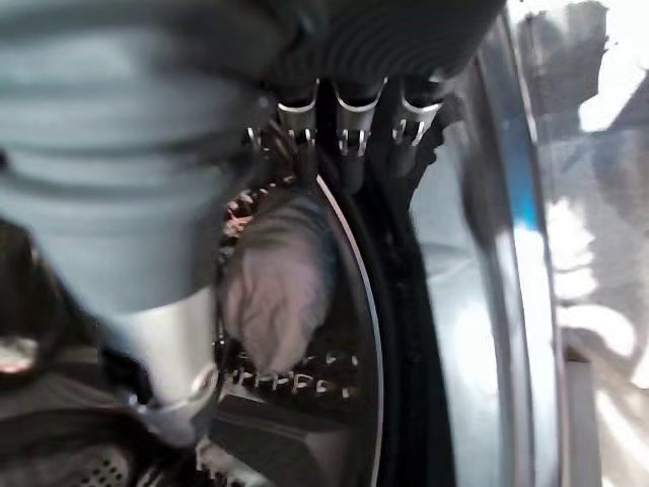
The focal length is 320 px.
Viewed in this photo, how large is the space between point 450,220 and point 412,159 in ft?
0.18

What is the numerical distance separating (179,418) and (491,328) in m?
0.15

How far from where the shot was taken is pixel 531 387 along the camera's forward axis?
155mm

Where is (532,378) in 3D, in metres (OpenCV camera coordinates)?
(0.108, 0.058, 0.155)

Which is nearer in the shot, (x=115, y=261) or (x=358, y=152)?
(x=115, y=261)

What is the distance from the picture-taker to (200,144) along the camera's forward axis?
0.06m

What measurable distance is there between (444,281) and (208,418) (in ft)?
0.44

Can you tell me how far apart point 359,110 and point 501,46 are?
0.09m

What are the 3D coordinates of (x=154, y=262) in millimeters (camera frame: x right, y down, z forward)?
(-35, 1, 73)

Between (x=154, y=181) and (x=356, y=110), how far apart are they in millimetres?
84

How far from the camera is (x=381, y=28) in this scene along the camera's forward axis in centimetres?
6.1

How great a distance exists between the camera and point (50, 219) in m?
0.06

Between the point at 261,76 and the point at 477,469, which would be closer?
the point at 261,76

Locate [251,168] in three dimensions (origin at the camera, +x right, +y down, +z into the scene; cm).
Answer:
(-1.4, -2.1, 7.6)

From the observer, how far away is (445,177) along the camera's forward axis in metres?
0.17

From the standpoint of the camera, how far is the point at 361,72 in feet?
0.23

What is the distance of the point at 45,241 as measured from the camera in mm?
66

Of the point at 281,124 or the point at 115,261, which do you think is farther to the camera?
the point at 281,124

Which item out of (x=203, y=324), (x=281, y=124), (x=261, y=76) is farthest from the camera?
(x=281, y=124)

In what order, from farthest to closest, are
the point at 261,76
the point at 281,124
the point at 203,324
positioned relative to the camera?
the point at 281,124
the point at 203,324
the point at 261,76

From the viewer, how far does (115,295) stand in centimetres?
7.5

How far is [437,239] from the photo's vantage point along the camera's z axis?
0.18m
